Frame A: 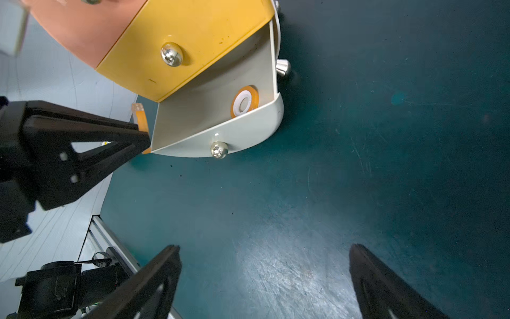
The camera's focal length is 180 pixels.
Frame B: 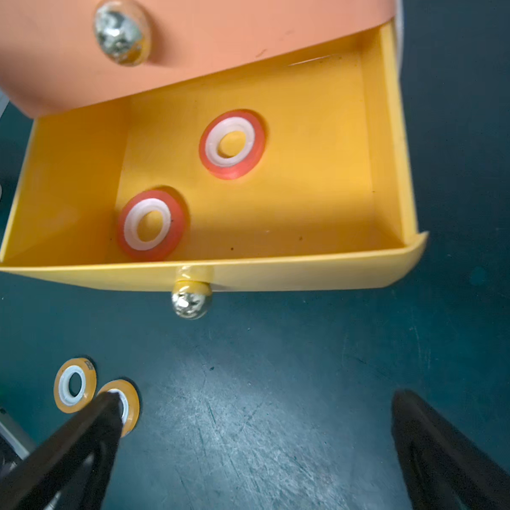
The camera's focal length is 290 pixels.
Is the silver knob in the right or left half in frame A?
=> left
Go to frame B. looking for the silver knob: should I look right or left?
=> left
